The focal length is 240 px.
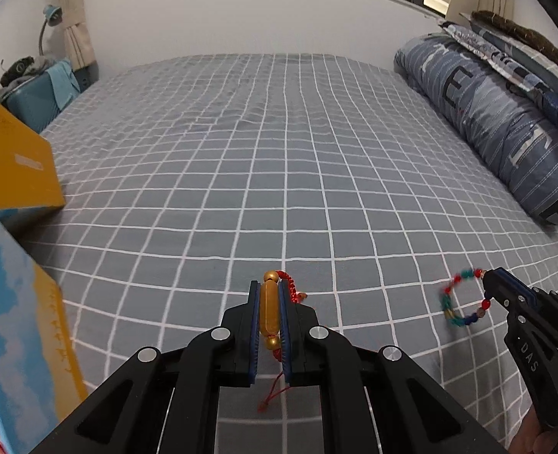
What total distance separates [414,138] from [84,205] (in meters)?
0.685

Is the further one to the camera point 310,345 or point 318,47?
point 318,47

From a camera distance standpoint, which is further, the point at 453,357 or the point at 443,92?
the point at 443,92

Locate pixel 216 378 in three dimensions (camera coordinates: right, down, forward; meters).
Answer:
(-0.018, 0.045, 0.059)

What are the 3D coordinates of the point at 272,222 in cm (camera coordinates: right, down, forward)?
(-0.7, -0.5, 26.3)

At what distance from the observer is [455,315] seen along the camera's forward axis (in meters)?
0.186

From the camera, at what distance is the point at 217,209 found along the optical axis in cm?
27.5

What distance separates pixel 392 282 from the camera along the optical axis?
21.5 cm

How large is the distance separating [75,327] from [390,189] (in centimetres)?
43.5

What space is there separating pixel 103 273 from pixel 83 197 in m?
0.179

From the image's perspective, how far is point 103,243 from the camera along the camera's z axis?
22.3 centimetres

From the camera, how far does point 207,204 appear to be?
28.0 cm

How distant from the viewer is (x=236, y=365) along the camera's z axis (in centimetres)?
6.3

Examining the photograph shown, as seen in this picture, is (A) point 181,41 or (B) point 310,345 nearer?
(B) point 310,345

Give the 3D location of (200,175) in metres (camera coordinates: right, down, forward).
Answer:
(-0.112, -0.074, 0.320)

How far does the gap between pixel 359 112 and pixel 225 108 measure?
0.341 meters

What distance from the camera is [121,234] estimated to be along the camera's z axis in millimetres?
235

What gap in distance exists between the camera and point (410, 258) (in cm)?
23.7

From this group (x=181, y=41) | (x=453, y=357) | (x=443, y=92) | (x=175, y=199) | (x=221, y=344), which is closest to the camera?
(x=221, y=344)

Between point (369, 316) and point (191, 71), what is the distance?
892 millimetres

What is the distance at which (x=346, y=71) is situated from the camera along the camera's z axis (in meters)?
0.714

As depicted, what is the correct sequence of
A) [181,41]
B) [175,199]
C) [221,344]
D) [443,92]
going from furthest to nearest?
[181,41] → [443,92] → [175,199] → [221,344]

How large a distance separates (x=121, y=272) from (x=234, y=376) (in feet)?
0.672
